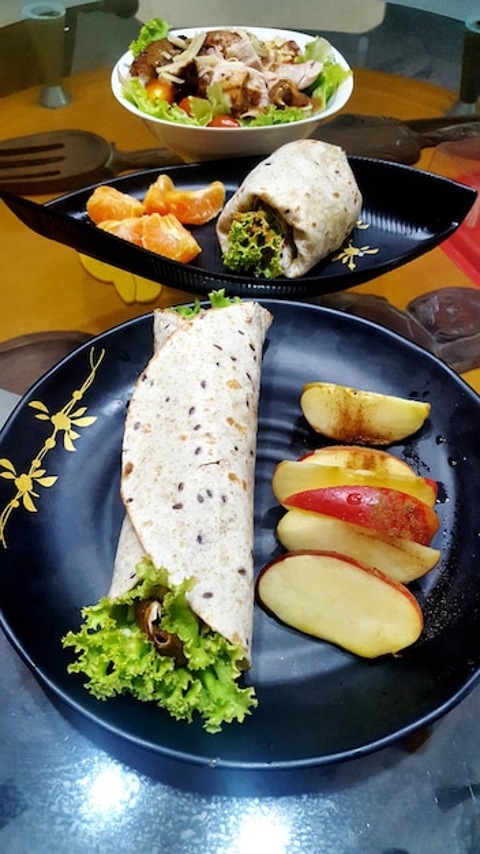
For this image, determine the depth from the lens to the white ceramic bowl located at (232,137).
682 millimeters, roughly.
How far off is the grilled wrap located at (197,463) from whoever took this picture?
Maybe 484 millimeters.
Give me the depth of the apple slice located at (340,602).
I'd estimate 451 millimeters.
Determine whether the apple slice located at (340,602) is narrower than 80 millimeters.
yes
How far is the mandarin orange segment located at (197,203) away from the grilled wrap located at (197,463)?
It's about 231 millimeters.
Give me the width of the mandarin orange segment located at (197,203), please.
21 millimeters, roughly.
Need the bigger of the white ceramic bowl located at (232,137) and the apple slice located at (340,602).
The white ceramic bowl, by longest dimension.
